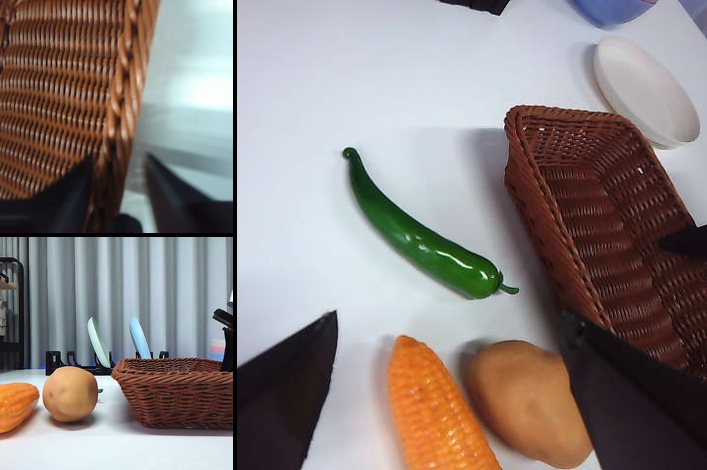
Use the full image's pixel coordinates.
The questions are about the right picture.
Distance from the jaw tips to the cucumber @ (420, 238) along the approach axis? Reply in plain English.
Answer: To be level with the cucumber @ (420, 238), the gripper must still advance 7.4 inches.
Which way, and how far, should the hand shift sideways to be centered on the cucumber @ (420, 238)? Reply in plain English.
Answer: Taken left-right from the claw, the cucumber @ (420, 238) is located 0.8 inches left.
